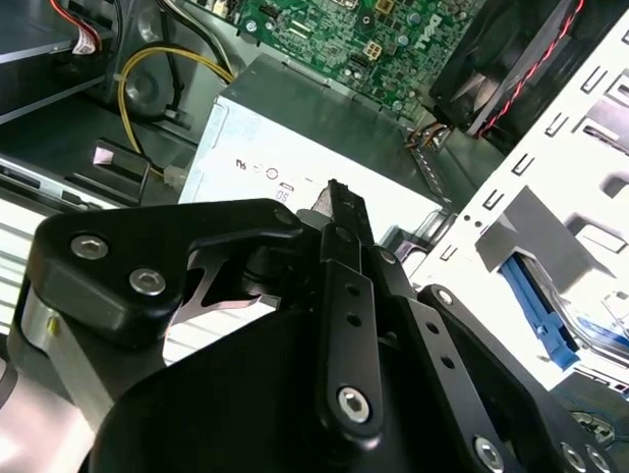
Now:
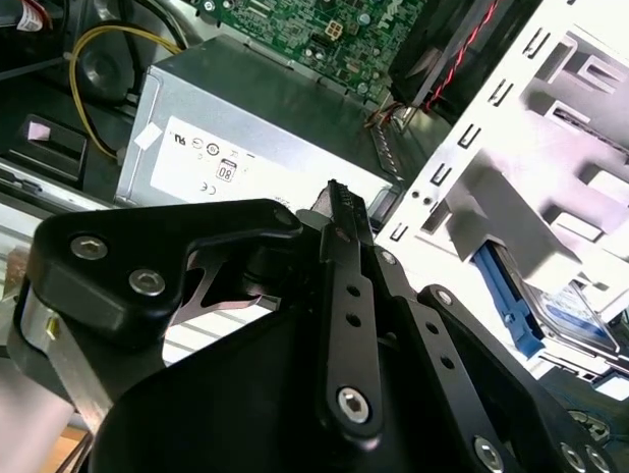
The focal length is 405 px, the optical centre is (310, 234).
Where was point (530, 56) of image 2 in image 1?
[587, 91]
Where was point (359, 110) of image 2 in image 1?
[393, 126]
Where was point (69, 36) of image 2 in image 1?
[112, 55]
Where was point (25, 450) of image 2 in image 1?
[63, 456]
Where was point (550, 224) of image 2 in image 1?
[576, 237]
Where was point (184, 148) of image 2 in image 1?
[244, 172]
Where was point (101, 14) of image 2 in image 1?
[143, 34]
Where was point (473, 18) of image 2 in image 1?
[531, 54]
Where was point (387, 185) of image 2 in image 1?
[437, 207]
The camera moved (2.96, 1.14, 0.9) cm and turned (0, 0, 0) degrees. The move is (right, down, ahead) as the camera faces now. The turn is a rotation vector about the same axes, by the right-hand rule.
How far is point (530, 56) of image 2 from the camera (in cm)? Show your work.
Same point in image 1: (587, 91)
Lens distortion: small
Corrected for the turn = (587, 91) rotated by (0, 0, 0) degrees = (587, 91)
Shift in x = 587 − 530 = 57 px
Pixels from centre = 587 − 310 = 277 px
Depth = (focal length × move right − pixels from centre × move ahead) ÷ shift = (405 × 2.96 − 277 × 0.9) ÷ 57 = (1198.8 − 249.3) ÷ 57 = 949.5 ÷ 57 = 16.7 cm
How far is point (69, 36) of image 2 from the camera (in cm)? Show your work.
Same point in image 1: (112, 55)
Lens distortion: small
Corrected for the turn = (112, 55) rotated by (0, 0, 0) degrees = (112, 55)
Shift in x = 112 − 69 = 43 px
Pixels from centre = 112 − 310 = -198 px
Depth = (focal length × move right − pixels from centre × move ahead) ÷ shift = (405 × 2.96 − (-198) × 0.9) ÷ 43 = (1198.8 − (-178.2)) ÷ 43 = 1377 ÷ 43 = 32.0 cm
